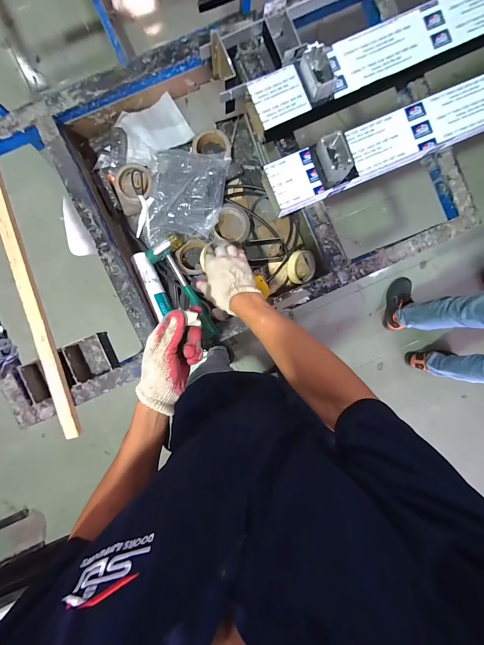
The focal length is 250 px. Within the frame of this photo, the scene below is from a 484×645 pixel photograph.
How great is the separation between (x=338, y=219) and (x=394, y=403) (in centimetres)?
122.2

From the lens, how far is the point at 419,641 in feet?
0.436

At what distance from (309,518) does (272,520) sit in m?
0.029

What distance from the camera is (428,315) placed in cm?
111.5

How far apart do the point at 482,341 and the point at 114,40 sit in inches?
94.09

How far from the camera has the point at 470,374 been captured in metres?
1.089

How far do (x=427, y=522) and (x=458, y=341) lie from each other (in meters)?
1.822

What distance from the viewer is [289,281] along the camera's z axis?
680mm

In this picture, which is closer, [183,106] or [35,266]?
[183,106]

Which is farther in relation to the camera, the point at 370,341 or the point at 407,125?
the point at 370,341

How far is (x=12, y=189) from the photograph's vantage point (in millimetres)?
984

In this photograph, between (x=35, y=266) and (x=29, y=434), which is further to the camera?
(x=29, y=434)

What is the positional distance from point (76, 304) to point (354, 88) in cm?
132.8

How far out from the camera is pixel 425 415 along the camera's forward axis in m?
1.625

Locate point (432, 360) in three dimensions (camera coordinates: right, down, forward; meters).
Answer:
(0.970, 0.194, 1.294)

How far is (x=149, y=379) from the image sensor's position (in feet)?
1.215

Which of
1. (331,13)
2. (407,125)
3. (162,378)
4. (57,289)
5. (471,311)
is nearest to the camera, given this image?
(162,378)

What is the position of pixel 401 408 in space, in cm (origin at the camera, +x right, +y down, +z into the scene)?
(105.3, 56.9, 167.4)

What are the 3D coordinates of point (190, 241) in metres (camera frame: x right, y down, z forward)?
(-0.136, -0.214, 0.669)

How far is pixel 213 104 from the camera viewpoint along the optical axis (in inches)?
26.02

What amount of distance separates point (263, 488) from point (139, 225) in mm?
682

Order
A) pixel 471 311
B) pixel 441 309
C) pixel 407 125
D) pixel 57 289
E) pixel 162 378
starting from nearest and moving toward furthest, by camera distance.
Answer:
pixel 162 378, pixel 407 125, pixel 471 311, pixel 441 309, pixel 57 289

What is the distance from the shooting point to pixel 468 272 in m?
1.481
